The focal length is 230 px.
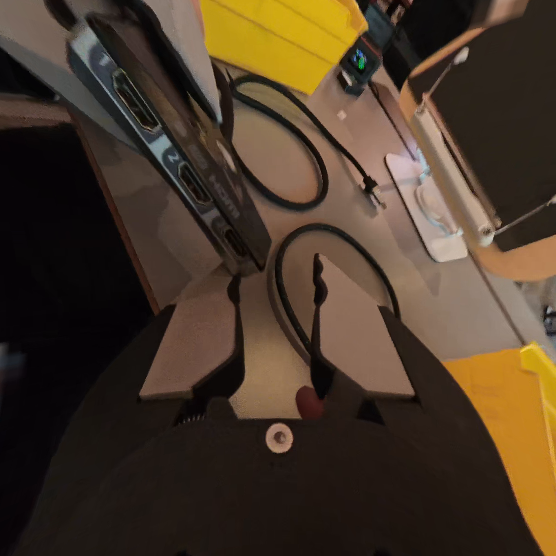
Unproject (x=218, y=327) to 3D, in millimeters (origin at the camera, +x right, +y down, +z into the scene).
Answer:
(-21, 17, 82)

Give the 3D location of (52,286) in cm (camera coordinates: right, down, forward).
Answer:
(-23.6, 0.9, 24.5)

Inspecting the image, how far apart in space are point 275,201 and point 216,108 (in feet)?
0.523

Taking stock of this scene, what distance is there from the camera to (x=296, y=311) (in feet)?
0.718

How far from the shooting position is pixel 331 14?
274 mm

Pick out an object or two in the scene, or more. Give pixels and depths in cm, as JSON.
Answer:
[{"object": "switch", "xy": [192, 168], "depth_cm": 8.0}, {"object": "white bracket", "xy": [436, 216], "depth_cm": 44.4}, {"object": "yellow bin", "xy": [279, 39], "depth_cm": 28.6}, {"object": "grey table", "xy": [436, 301], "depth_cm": 35.6}]

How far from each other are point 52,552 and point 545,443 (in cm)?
25.9

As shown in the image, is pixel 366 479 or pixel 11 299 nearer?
pixel 366 479

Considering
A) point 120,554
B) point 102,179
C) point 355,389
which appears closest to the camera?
point 120,554

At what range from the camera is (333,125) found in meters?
0.384

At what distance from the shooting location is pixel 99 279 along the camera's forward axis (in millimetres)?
280

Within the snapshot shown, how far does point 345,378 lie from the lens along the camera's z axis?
6.6 centimetres

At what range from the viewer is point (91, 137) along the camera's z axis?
7.02 inches

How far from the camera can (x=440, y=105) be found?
1.089 ft

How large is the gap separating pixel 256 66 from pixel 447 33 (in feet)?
6.801

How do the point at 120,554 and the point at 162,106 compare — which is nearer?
the point at 120,554

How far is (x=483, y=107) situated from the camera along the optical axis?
312 mm

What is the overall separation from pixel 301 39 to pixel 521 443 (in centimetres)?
45.9
